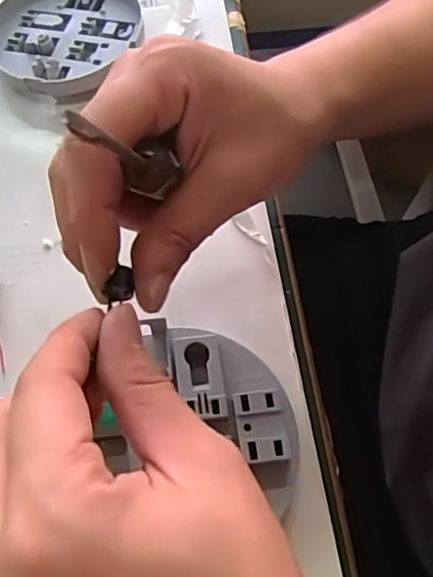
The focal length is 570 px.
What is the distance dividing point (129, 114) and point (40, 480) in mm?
115

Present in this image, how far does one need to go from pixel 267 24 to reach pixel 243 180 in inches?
11.66

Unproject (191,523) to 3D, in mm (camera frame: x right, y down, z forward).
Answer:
(-6, 56, 143)

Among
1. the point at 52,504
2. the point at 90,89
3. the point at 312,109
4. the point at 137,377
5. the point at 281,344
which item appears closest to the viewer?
the point at 52,504

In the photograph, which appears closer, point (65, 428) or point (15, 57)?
point (65, 428)

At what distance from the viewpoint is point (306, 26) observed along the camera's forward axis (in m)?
0.462

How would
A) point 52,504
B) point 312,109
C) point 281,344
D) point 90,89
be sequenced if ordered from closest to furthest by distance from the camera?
point 52,504, point 312,109, point 281,344, point 90,89

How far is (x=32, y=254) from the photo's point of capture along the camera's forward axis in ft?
1.023

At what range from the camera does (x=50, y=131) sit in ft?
1.129

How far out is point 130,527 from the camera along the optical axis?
0.438 ft

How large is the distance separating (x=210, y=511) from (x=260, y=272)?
0.575ft

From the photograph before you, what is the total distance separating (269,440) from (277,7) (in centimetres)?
34.1

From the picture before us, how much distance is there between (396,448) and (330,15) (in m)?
0.333

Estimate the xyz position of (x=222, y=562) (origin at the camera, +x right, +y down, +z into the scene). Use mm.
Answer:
(1, 64, 142)

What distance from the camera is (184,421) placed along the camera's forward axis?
0.571 ft

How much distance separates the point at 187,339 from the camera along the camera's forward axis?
27.5 centimetres

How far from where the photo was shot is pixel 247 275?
1.017 ft

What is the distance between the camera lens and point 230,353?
0.278m

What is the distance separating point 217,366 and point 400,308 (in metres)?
0.211

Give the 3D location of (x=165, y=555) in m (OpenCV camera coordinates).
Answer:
(-0.012, 0.059, 0.134)

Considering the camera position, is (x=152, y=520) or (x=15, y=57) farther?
(x=15, y=57)

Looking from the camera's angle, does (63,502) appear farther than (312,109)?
No

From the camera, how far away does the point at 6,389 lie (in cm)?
28.1
